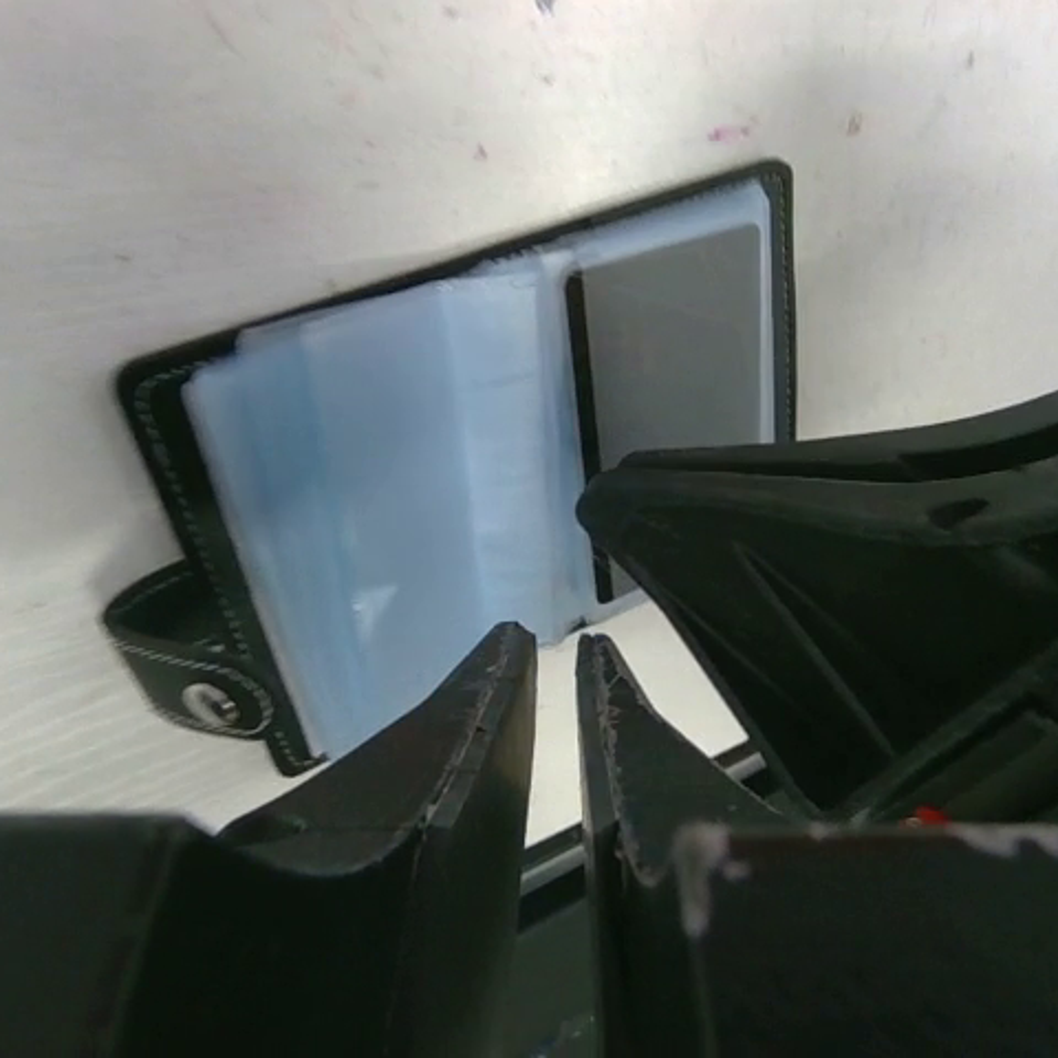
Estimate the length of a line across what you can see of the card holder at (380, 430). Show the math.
Physical size ~ 16.8 cm
Opposite edges: (117, 597), (792, 384)
Size in the image = sqrt((792 - 117)**2 + (597 - 384)**2) = 708 px
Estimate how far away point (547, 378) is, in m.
0.21
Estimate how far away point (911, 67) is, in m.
0.24
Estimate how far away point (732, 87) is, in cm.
21.4
